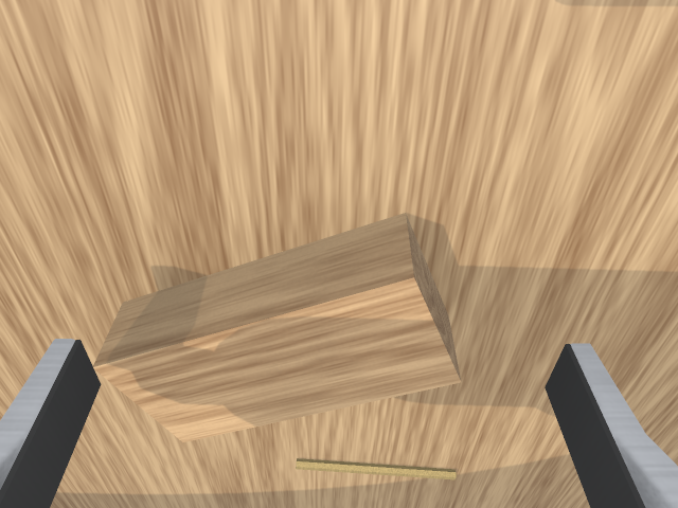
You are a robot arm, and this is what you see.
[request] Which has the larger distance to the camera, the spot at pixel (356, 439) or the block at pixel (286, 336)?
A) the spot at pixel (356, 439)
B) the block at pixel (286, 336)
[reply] A) the spot at pixel (356, 439)
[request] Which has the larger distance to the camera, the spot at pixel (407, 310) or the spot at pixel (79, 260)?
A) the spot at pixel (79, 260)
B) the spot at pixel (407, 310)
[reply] A) the spot at pixel (79, 260)
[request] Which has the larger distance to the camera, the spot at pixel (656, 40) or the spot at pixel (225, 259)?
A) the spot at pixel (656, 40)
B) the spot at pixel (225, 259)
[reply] B) the spot at pixel (225, 259)
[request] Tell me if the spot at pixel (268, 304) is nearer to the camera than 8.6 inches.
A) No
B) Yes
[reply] B) Yes
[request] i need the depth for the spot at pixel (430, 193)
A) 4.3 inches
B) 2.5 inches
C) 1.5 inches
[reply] A) 4.3 inches
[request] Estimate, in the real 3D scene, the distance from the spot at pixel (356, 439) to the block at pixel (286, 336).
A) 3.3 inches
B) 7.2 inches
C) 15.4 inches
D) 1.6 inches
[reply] A) 3.3 inches
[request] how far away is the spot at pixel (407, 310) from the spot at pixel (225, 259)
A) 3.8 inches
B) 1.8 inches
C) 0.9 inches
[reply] B) 1.8 inches
